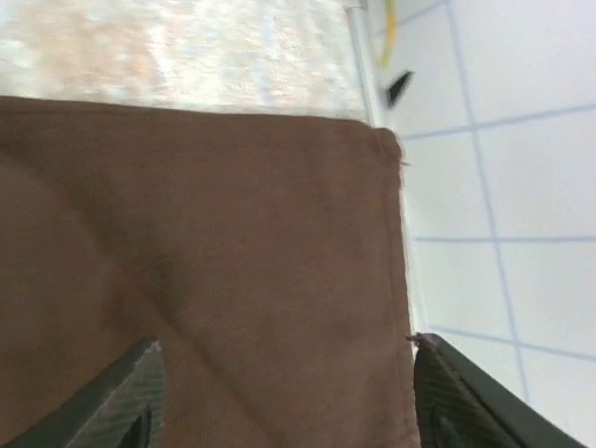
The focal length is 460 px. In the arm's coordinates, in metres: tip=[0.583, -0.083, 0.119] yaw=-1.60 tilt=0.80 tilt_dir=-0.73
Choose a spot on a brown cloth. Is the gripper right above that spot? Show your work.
Brown cloth: at (75, 230)
Where the gripper would land: (139, 310)
Offset right in the image ≈ -0.026 m
Offset up in the image ≈ 0.032 m
Image right, in the arm's axes = (cos(yaw), sin(yaw)) = (cos(-1.60), sin(-1.60)) = (-0.029, -1.000)
Image up, in the arm's axes = (-sin(yaw), cos(yaw)) = (1.000, -0.029)
Move = offset right × image right + offset up × image up = -0.026 × (-0.029, -1.000) + 0.032 × (1.000, -0.029) = (0.033, 0.025) m
New position = tip + move = (0.583, -0.083) + (0.033, 0.025) = (0.616, -0.058) m
Distance to move = √(0.033² + 0.025²) = 0.041 m
Lined up (within 0.02 m)? 0.041 ≥ 0.02, so no
